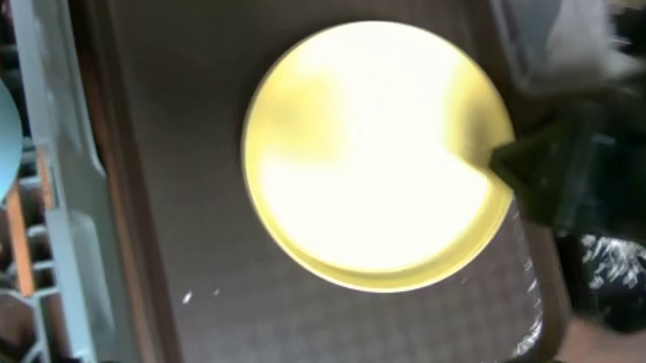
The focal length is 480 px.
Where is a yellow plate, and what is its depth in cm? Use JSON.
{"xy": [376, 122], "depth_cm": 35.5}
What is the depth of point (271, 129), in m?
0.33
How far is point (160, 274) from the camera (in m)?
0.30
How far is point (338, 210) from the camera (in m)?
0.34
